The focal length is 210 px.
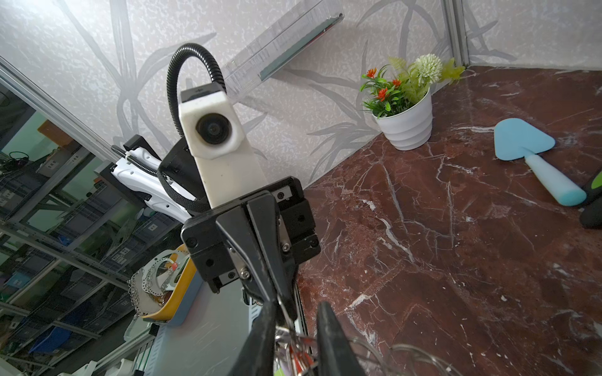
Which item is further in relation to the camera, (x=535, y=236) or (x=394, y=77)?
(x=394, y=77)

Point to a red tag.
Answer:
[298,355]

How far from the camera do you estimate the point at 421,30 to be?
2.056ft

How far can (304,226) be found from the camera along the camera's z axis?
0.616 feet

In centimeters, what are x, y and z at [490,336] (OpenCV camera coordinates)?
(24.7, 17.1, 26.4)

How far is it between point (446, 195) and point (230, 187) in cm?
42.5

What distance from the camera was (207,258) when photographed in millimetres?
166

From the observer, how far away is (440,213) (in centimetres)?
39.7

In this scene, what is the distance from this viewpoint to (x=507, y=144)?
39.2 cm

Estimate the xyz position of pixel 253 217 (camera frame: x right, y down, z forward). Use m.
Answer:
(-0.027, 0.018, 0.145)

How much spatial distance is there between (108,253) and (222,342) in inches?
96.25

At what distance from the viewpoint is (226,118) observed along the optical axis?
5.35 inches

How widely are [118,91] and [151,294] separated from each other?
0.581 m

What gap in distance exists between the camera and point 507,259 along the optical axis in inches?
11.84

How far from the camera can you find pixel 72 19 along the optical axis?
1.624ft

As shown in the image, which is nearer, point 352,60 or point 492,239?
point 492,239

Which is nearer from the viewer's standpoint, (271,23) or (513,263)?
(513,263)

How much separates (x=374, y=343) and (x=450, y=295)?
0.435 ft
